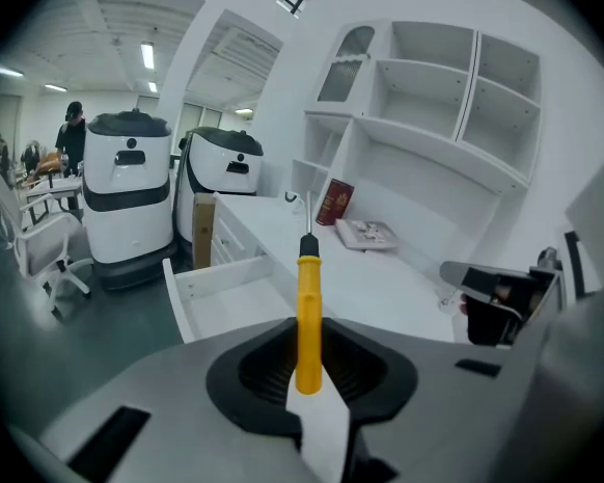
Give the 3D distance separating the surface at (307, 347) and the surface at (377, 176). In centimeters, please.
89.3 cm

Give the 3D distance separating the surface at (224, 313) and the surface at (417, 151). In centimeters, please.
97.3 cm

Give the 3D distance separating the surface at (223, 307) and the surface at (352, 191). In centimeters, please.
76.9 cm

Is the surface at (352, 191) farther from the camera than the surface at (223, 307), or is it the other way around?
The surface at (352, 191)

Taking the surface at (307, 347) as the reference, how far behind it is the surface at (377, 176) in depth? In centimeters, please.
66.9 cm

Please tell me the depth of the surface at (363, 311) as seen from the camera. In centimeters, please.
35.0 cm

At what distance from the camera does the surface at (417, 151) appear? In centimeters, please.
56.7 cm

